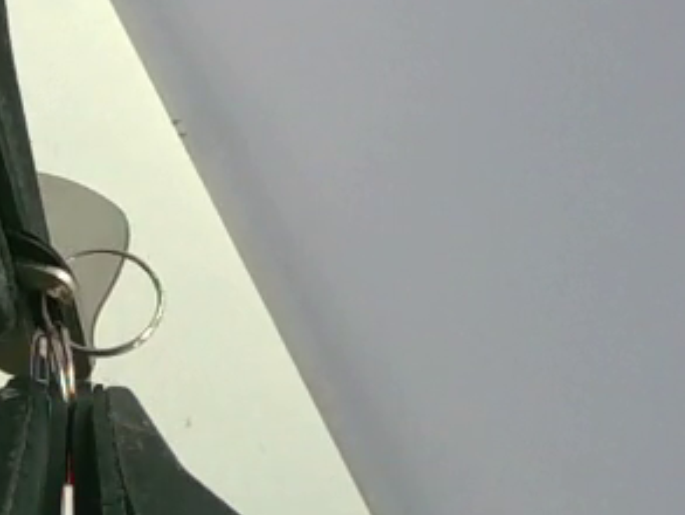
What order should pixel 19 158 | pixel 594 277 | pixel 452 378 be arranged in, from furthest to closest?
pixel 452 378
pixel 594 277
pixel 19 158

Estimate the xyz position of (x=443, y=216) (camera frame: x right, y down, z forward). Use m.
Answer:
(0.068, -0.029, 0.768)

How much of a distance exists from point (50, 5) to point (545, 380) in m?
0.44

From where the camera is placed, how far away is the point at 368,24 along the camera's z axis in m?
0.76

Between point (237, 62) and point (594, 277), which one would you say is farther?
point (237, 62)

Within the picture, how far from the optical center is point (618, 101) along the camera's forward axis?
706 millimetres

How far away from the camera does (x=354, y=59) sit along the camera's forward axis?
2.515 ft

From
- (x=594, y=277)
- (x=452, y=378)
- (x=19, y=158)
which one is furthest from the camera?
(x=452, y=378)

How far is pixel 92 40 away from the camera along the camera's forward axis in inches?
29.18

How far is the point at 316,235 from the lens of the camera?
81.2 centimetres

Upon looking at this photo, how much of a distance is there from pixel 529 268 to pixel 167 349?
10.22 inches

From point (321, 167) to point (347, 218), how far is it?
4.4 cm

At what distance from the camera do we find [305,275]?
0.82 metres

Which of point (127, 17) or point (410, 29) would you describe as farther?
point (127, 17)

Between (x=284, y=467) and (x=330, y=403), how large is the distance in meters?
0.11

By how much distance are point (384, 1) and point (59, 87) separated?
23.9cm

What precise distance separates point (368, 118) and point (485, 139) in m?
0.09

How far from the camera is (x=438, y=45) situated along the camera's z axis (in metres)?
0.74

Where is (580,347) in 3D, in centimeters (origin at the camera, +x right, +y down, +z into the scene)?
(15.7, 6.2, 75.2)

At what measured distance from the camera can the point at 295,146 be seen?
2.623ft

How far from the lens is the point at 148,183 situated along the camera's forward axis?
727mm

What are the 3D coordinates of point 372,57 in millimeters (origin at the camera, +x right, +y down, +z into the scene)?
(19, -144, 762)

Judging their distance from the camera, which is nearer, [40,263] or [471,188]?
[40,263]
